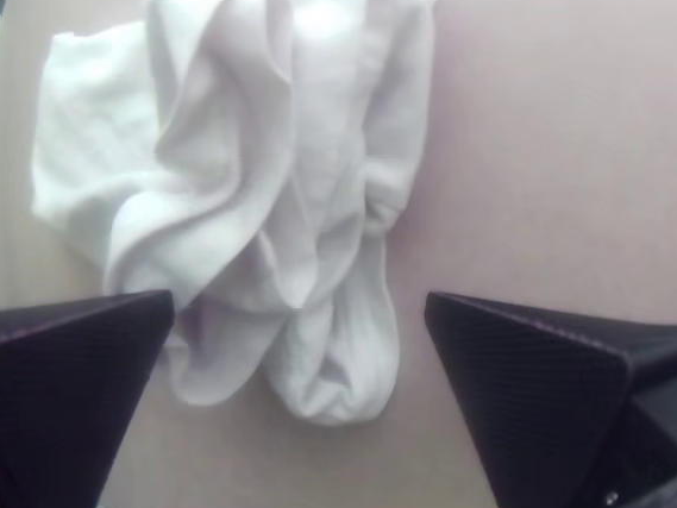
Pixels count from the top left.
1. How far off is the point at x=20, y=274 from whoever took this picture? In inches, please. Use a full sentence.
The range from the camera to the point at x=20, y=274 is 15 inches.
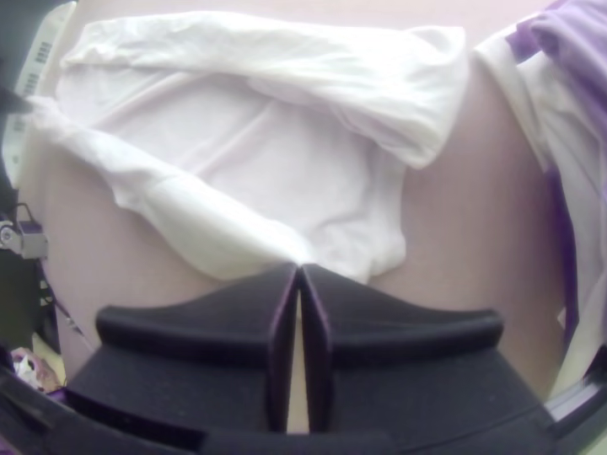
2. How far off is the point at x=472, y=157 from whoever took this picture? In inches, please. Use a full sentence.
The range from the camera to the point at x=472, y=157 is 7 inches.
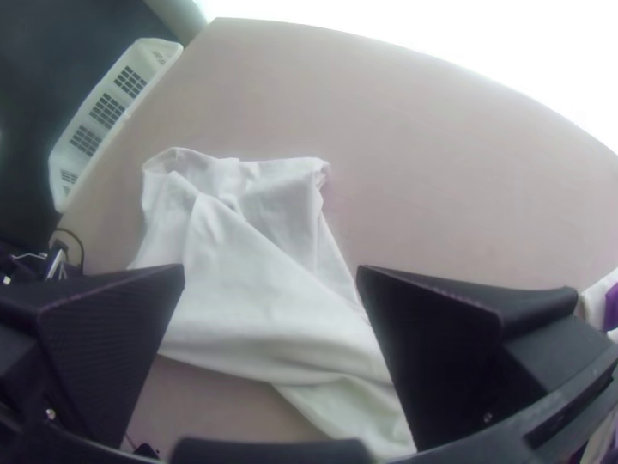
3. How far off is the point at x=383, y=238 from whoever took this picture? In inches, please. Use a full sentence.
The range from the camera to the point at x=383, y=238 is 12 inches.
